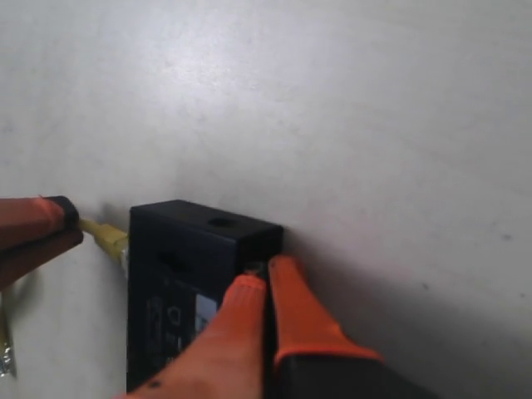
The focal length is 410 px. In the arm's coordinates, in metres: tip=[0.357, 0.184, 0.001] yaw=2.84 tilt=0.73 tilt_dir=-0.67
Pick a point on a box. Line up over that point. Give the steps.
Box: pixel (179, 249)
Spot straight below the gripper: (294, 285)
Error right in the picture ≈ -0.026 m
Error up in the picture ≈ 0.012 m
Picture right, in the arm's axes = (cos(yaw), sin(yaw)) = (cos(2.84), sin(2.84)) = (-0.955, 0.297)
Picture up, in the arm's axes = (-sin(yaw), cos(yaw)) = (-0.297, -0.955)
Move = error right * picture right + error up * picture up = -0.026 * (-0.955, 0.297) + 0.012 * (-0.297, -0.955) = (0.021, -0.019) m
New position = tip + move = (0.357, 0.184) + (0.021, -0.019) = (0.378, 0.165) m
Length of the move = sqrt(0.021^2 + (-0.019)^2) = 0.028 m
Lined up before moving (within 0.02 m)? 0.028 >= 0.02, so no
